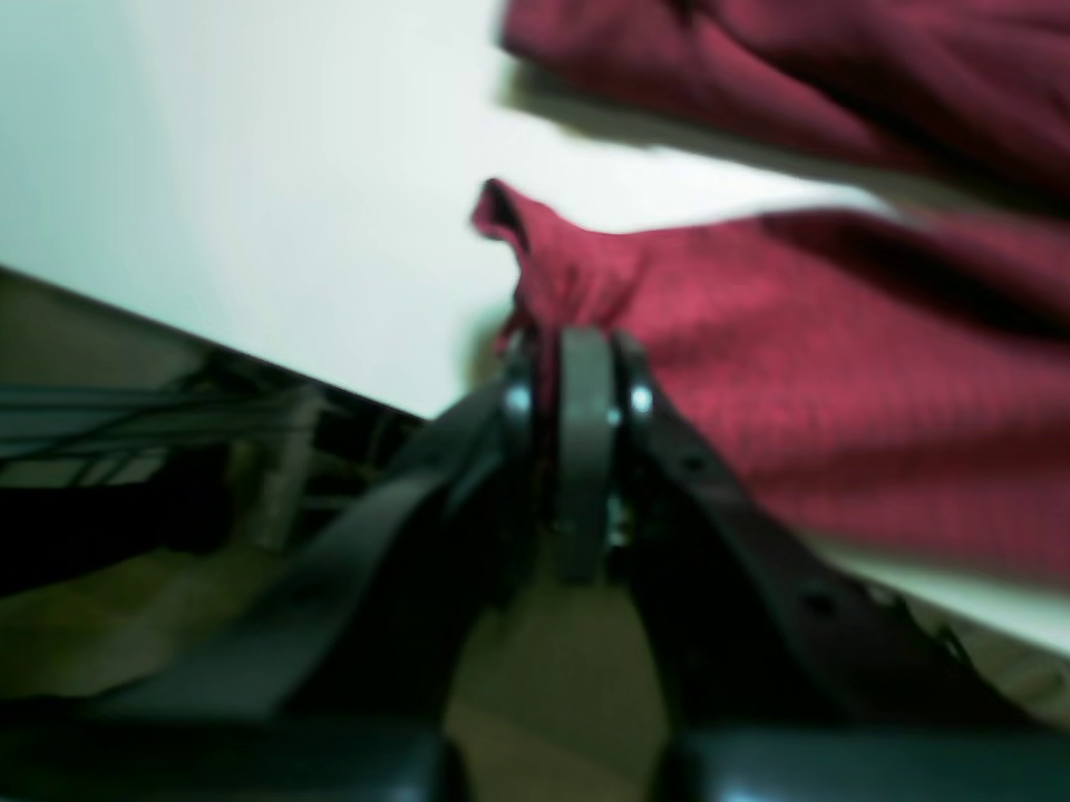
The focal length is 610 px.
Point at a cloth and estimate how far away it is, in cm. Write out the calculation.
Pixel: (968, 385)
Edges: (841, 536), (913, 224)
Size in pixels = sqrt((913 - 841)**2 + (536 - 224)**2) = 320 px
Physical size ~ 7.2 cm
Depth = focal length * physical size / size in pixels = 610 * 7.2 / 320 = 13.7 cm
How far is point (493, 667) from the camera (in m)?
0.922
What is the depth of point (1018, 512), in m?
0.131
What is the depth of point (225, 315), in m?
0.175
